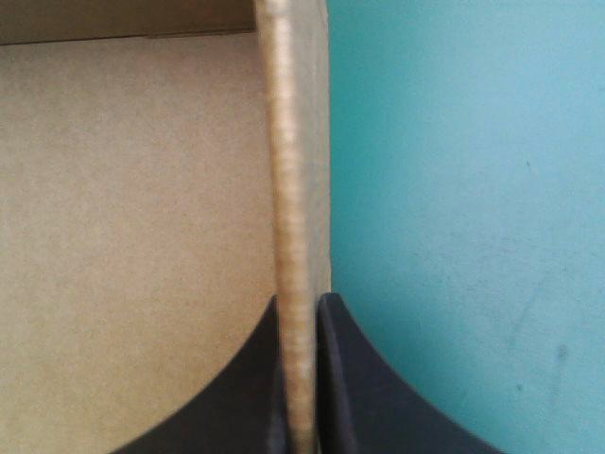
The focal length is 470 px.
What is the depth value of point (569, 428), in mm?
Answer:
Roughly 310 mm.
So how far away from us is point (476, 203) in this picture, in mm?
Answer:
Roughly 385 mm.
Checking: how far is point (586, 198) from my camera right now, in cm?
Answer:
Roughly 36.0 cm.
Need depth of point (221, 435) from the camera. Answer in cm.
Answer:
Roughly 6.2 cm.
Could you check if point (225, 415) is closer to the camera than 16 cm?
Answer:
Yep.
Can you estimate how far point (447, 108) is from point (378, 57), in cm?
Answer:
Roughly 9.5 cm.
